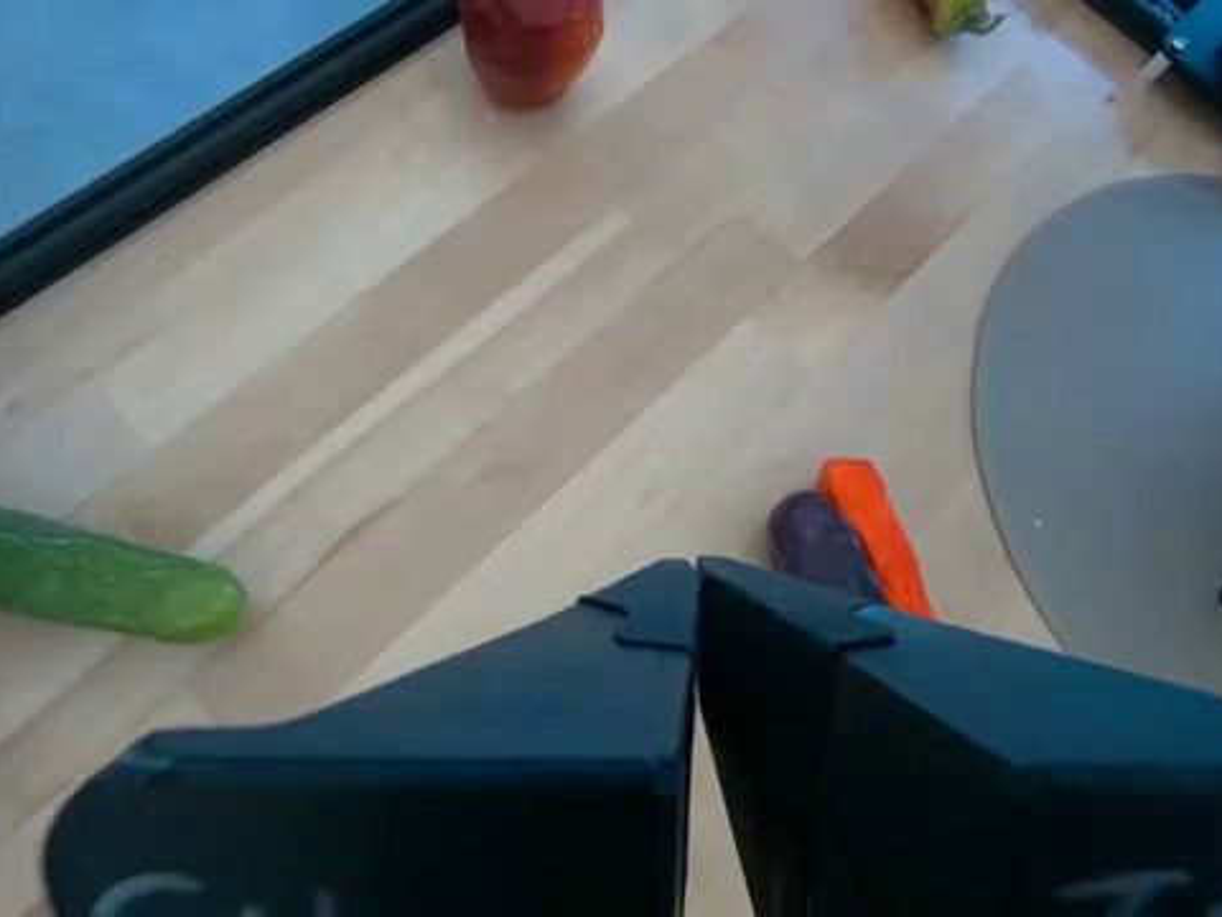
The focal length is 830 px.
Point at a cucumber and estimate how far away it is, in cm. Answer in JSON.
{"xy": [39, 561], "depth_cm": 31.8}
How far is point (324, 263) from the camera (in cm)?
42.0
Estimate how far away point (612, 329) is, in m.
0.43
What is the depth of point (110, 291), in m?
0.40
